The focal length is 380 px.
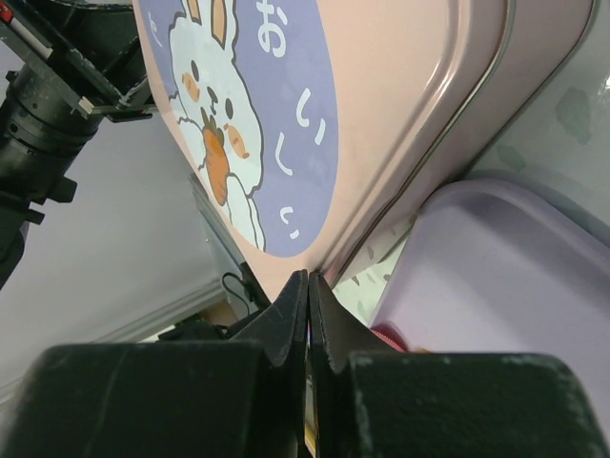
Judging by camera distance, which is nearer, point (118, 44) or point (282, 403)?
point (282, 403)

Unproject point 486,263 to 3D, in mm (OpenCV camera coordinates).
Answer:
(71, 12, 152)

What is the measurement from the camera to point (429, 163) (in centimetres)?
10.5

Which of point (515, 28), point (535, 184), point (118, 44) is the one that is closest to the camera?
point (515, 28)

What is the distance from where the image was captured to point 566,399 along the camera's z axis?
0.031 m

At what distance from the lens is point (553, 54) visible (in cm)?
9.1

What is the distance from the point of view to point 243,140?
152 millimetres

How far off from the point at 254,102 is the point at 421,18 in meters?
0.076

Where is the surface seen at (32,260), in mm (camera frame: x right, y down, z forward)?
(-418, 37, 553)

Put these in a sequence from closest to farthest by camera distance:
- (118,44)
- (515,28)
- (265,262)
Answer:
(515,28)
(265,262)
(118,44)

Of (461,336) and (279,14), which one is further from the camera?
(461,336)

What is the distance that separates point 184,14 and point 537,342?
0.634ft

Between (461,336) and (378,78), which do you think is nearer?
(378,78)

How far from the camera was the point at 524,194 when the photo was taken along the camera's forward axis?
12.1 centimetres

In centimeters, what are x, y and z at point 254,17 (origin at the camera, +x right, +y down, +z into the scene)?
(-1.7, -6.4, 11.0)

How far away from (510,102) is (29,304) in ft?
2.389

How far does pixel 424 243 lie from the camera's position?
0.588 ft

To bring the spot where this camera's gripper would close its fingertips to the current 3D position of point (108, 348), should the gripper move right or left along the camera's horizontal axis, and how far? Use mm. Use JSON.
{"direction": "left", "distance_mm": 17}

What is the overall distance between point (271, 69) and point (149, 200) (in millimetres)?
553

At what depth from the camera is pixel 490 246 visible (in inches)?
5.75

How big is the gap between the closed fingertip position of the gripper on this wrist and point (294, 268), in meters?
0.012

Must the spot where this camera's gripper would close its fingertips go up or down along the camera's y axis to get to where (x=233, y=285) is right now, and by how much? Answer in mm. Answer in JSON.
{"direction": "down", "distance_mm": 68}

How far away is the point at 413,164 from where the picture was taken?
0.306 ft

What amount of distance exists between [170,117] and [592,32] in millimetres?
208

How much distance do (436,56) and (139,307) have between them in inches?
31.45

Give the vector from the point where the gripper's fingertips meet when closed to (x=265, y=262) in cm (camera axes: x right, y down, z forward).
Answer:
(-2.2, -0.4, 3.5)

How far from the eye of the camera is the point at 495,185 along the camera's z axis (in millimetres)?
128
